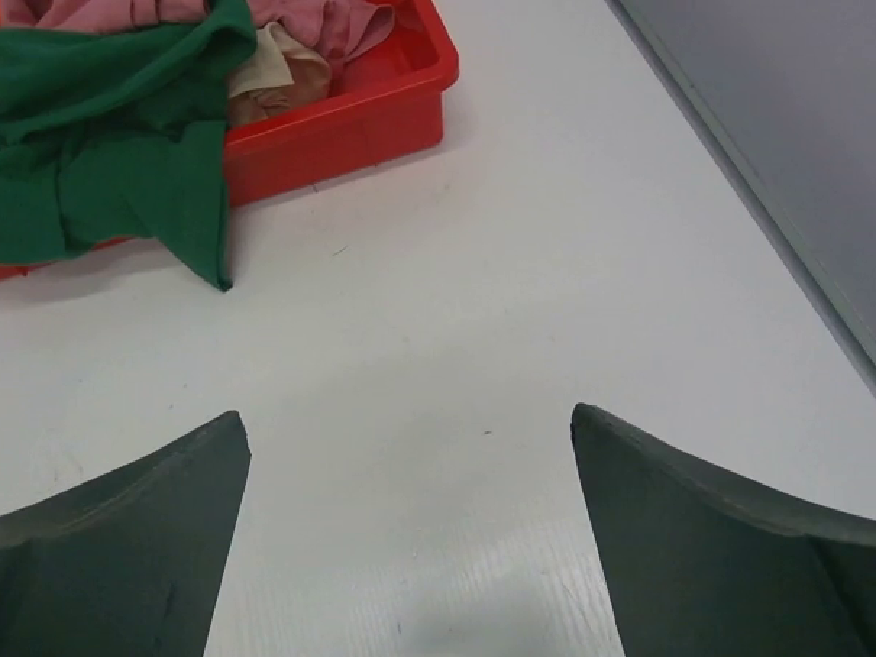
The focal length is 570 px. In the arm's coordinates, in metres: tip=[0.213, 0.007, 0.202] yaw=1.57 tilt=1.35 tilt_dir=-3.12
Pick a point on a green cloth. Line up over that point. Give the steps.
Green cloth: pixel (86, 138)
Where the gripper would land: (455, 536)
Error right in the picture: about -0.223 m
Error up in the picture: about 0.236 m
Picture right, in the arm's axes = (cos(yaw), sin(yaw)) = (cos(1.57), sin(1.57)) = (0.001, 1.000)
Picture up, in the arm's axes = (-sin(yaw), cos(yaw)) = (-1.000, 0.001)
Move = error right * picture right + error up * picture up = -0.223 * (0.001, 1.000) + 0.236 * (-1.000, 0.001) = (-0.236, -0.223) m
Goal = tip + move = (0.213, 0.007) + (-0.236, -0.223) = (-0.023, -0.216) m
Distance to move = sqrt((-0.236)^2 + (-0.223)^2) = 0.325 m
Lined up to begin with (within 0.02 m)? 0.325 >= 0.02, so no
